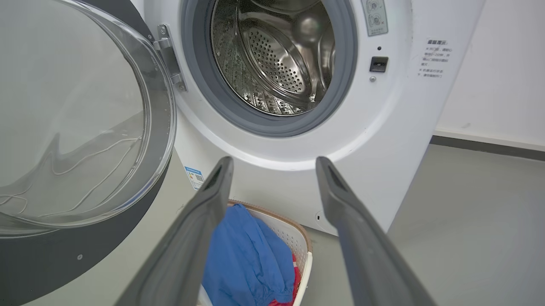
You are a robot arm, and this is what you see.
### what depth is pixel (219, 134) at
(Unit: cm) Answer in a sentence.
From where the picture was taken, pixel (219, 134) is about 54.1 cm away.

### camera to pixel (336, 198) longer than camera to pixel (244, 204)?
No.

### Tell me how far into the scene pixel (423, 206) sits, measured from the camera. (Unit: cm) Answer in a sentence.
Pixel (423, 206) sits 66.5 cm from the camera.

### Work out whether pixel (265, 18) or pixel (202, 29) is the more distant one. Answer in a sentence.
Seen from the camera, of pixel (265, 18) and pixel (202, 29) the further one is pixel (265, 18).

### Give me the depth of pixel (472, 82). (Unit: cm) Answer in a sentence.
Relative to the camera, pixel (472, 82) sits at a depth of 72.0 cm.

